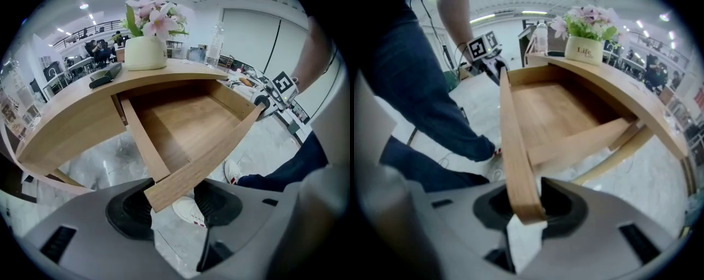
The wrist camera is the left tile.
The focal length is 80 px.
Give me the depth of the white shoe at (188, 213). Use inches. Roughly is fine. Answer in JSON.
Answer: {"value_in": 12}
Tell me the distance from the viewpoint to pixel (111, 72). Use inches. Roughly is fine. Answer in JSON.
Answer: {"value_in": 4}
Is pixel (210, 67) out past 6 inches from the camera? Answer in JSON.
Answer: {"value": true}
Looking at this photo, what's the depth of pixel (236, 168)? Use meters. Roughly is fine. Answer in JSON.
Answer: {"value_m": 0.46}
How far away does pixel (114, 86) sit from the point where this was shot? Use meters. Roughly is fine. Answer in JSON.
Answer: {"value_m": 0.11}
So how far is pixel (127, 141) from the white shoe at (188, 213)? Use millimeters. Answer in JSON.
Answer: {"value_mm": 617}
